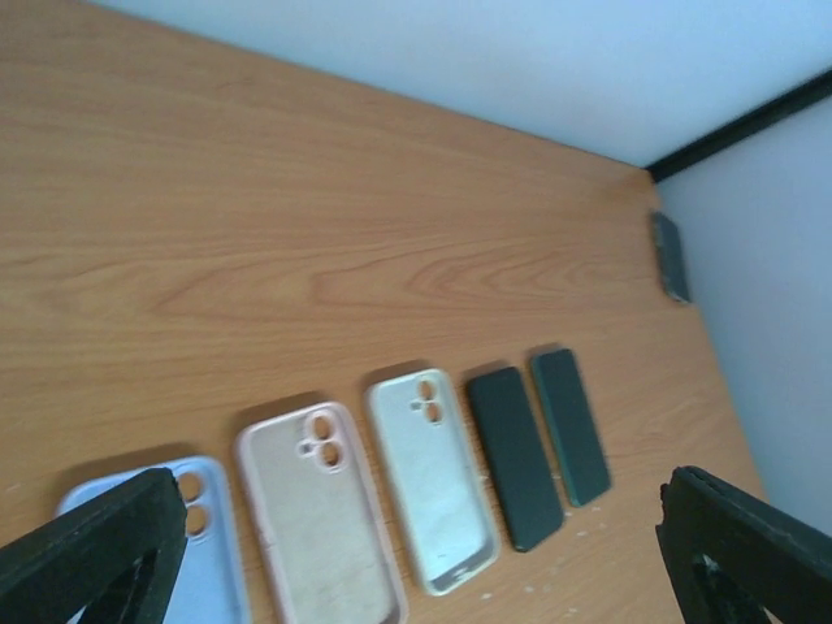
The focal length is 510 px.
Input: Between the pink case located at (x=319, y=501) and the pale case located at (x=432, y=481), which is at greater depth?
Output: The pale case
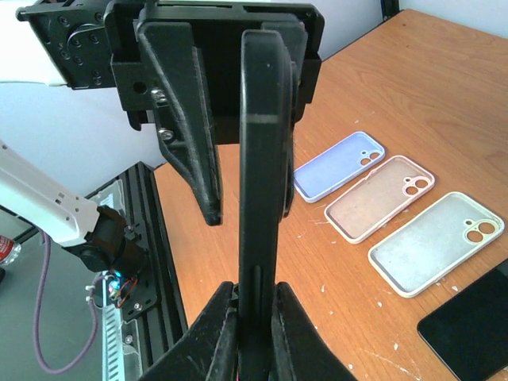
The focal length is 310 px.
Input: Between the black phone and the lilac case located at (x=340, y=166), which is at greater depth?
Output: The lilac case
